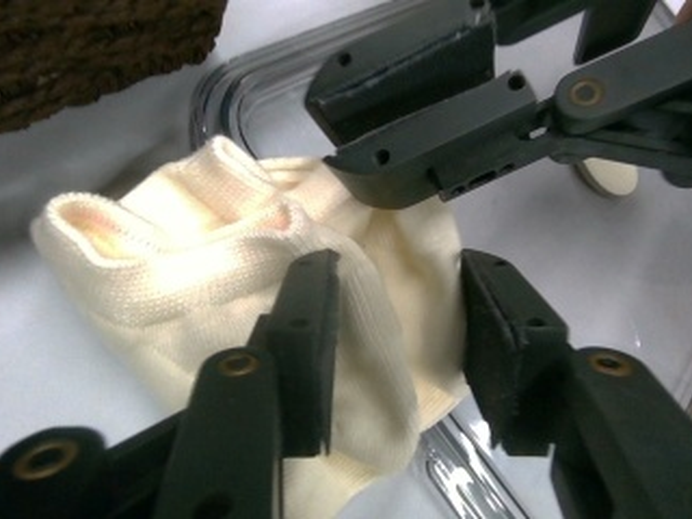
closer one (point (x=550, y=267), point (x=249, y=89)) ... point (x=249, y=89)
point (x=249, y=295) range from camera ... 9.2 centimetres
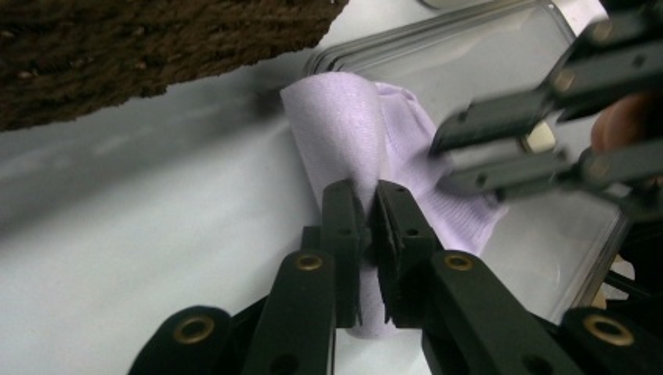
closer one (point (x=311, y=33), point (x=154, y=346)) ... point (x=154, y=346)
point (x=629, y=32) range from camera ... 11.4 centimetres
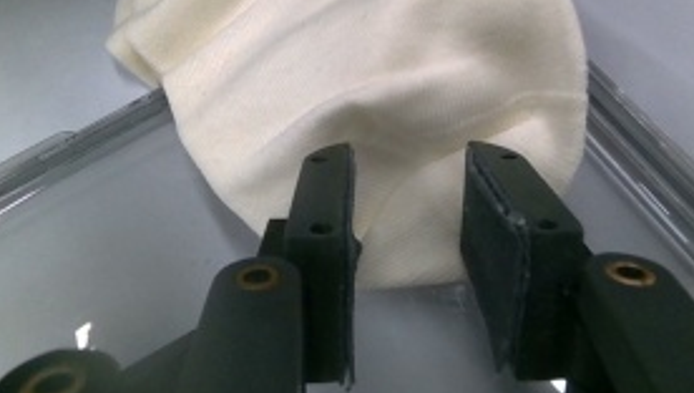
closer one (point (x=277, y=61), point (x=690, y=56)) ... point (x=277, y=61)
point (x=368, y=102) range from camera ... 9.2 centimetres
